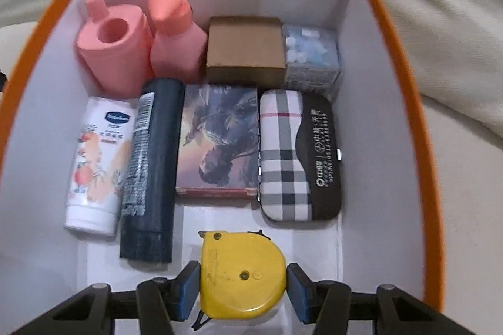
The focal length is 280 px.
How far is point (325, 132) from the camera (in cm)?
19.4
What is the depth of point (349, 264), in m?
0.182
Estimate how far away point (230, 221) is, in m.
0.201
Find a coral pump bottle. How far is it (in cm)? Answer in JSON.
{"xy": [178, 49], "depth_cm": 16.7}
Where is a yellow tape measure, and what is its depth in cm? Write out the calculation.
Location: (244, 266)
Opposite edges: (242, 232), (243, 318)
Size in the image = √((243 - 242)² + (318 - 232)²) = 86 px
Real size ≈ 4.2 cm
Depth = focal length · real size / size in the image = 280 · 4.2 / 86 = 13.7 cm
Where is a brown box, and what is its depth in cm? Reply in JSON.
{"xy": [245, 48], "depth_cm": 17.5}
